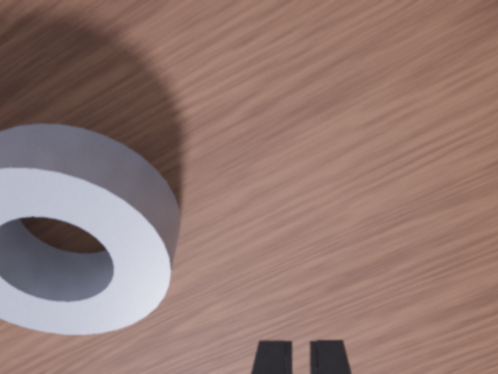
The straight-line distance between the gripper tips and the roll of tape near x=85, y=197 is 2.5 in.
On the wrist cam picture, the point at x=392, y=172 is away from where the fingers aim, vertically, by 0.8 in up.
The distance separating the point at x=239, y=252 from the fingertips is 2.3 in.
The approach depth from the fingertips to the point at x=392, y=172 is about 2.0 in.
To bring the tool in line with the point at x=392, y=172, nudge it right.
